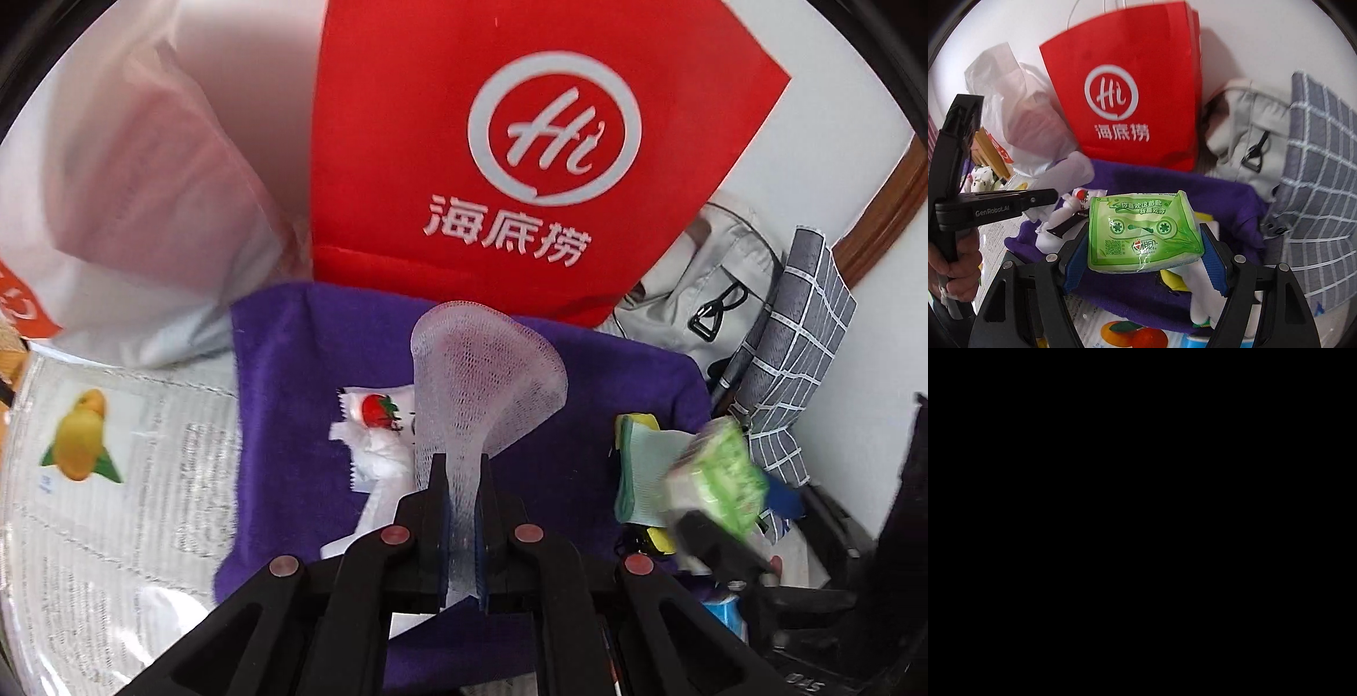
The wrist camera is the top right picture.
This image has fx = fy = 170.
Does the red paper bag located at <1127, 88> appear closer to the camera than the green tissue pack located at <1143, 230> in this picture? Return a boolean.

false

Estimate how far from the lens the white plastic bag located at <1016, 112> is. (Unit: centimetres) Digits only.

21.2

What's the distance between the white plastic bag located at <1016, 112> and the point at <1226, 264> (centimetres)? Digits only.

35.4

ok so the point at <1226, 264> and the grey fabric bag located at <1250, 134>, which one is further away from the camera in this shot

grey fabric bag located at <1250, 134>

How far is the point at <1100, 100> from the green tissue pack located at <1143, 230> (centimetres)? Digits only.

19.7

